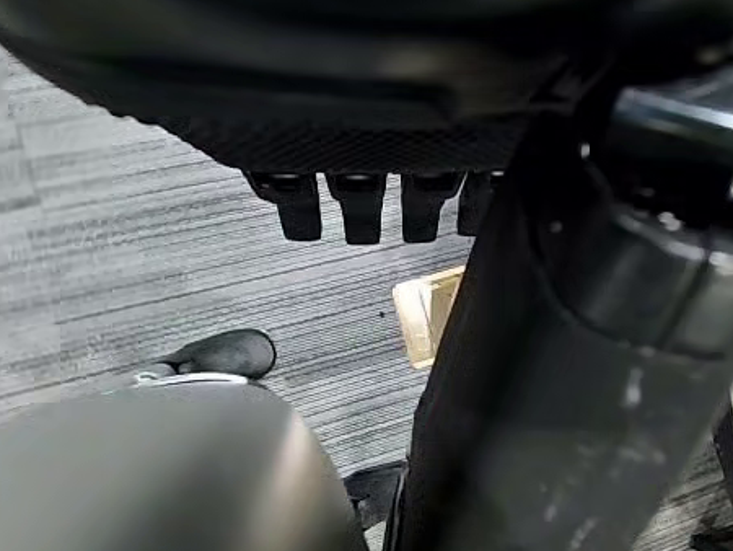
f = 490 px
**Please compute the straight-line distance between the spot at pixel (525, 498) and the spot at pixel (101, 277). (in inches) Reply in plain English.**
It's about 24.1 inches.

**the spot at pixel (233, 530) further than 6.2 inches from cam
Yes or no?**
No.

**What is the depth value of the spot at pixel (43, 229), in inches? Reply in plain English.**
I'd estimate 22.7 inches.

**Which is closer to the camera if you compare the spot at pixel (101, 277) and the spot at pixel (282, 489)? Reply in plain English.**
The spot at pixel (282, 489), I think.

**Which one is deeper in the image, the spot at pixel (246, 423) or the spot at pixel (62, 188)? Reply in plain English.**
I think the spot at pixel (62, 188).

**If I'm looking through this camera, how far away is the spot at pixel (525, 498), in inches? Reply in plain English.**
Approximately 2.3 inches.

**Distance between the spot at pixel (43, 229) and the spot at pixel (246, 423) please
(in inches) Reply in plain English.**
Looks like 22.1 inches.

